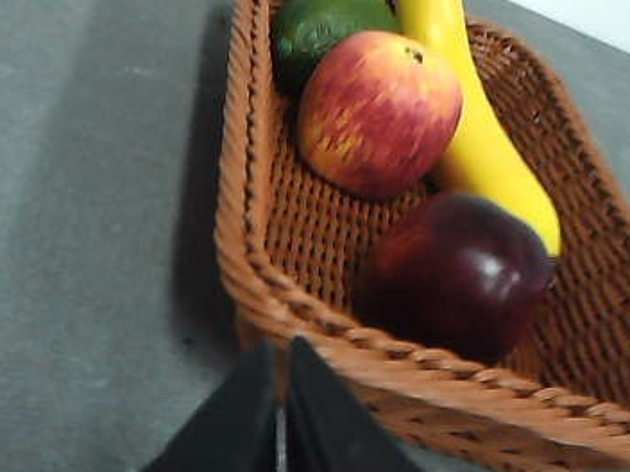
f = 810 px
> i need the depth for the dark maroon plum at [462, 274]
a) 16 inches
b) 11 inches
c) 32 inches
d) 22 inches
b)
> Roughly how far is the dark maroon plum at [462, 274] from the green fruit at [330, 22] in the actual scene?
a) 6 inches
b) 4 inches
a)
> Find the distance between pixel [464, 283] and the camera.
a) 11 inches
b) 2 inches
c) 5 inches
a)
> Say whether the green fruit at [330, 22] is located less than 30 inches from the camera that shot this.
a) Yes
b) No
a)
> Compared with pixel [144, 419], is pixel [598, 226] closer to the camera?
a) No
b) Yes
a)
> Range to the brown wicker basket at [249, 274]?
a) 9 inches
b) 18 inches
a)
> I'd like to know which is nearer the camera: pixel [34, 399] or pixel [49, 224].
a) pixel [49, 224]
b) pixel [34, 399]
b)
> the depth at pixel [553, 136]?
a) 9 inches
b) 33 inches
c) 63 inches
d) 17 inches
d)
